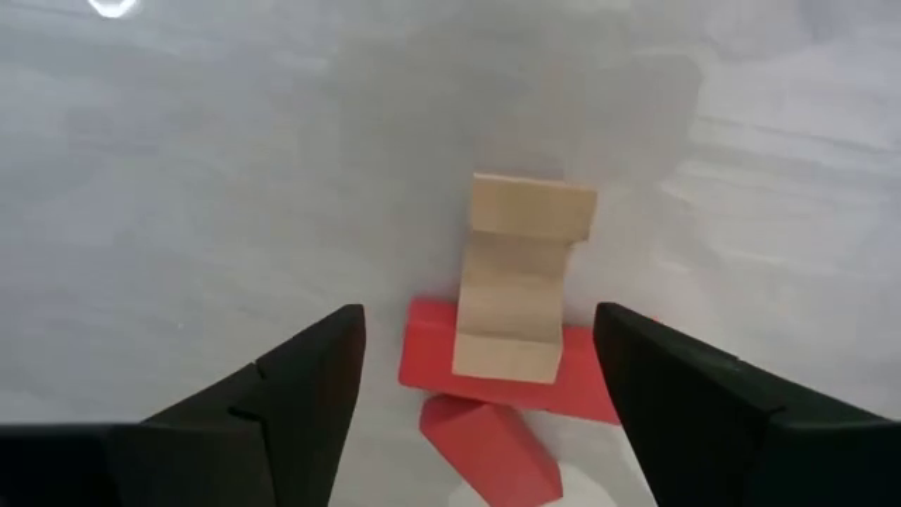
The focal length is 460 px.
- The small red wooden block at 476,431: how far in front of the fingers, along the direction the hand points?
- 0.040 meters.
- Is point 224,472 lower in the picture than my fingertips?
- Yes.
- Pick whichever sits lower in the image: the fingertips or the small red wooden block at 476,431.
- The small red wooden block at 476,431.
